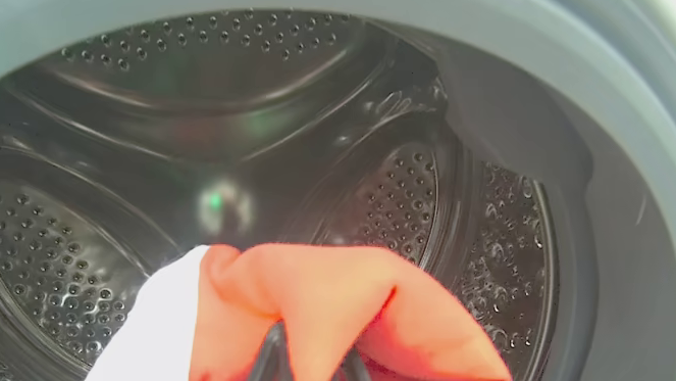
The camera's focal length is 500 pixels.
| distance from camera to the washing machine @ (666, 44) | 0.126 meters |
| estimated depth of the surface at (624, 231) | 0.149 meters |
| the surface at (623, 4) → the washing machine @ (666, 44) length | 0.018 meters |
